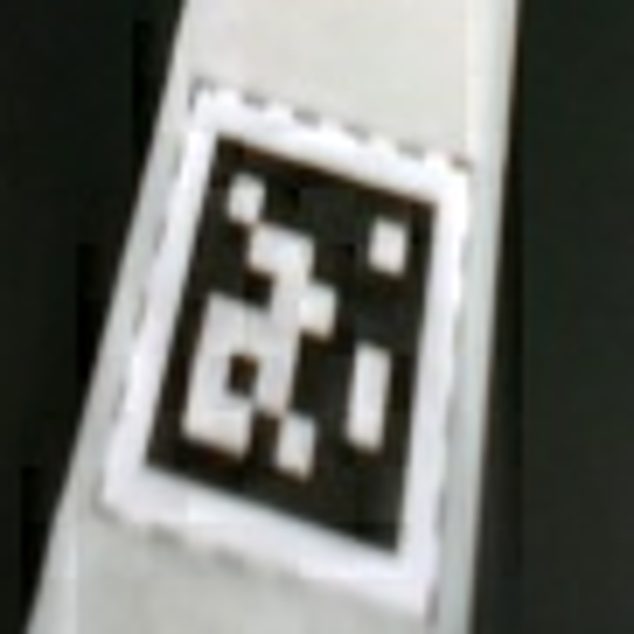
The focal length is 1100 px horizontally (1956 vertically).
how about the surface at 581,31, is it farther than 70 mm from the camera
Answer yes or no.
yes
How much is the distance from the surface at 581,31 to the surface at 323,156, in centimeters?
That's roughly 6 cm.
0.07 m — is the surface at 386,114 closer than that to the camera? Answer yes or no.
no
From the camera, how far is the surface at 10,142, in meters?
Around 0.13 m.
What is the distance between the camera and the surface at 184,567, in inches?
Estimated at 3 in.
